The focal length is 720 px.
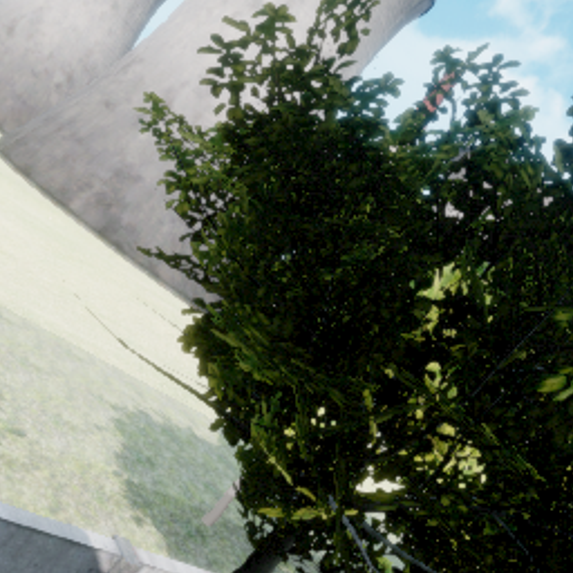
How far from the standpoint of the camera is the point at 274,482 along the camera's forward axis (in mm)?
9519

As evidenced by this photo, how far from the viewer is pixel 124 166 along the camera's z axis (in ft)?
234

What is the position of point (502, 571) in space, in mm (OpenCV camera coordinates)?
(2248, 3079, 7979)

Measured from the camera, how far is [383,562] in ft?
33.8

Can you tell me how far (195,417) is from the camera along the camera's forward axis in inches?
1129

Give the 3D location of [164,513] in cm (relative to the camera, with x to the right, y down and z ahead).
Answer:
(-301, 552, 1682)

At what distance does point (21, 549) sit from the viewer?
4.02 meters

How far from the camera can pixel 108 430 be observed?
19288 mm

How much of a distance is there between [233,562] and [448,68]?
40.9ft

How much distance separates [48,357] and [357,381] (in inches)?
622

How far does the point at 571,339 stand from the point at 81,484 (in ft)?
34.6

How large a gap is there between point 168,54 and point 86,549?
7812 cm

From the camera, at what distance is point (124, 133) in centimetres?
7281

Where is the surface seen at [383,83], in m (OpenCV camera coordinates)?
(0.93, -2.07, 7.75)

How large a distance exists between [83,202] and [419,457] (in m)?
64.1

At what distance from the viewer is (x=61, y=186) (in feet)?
227

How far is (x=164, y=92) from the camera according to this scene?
74.8 meters
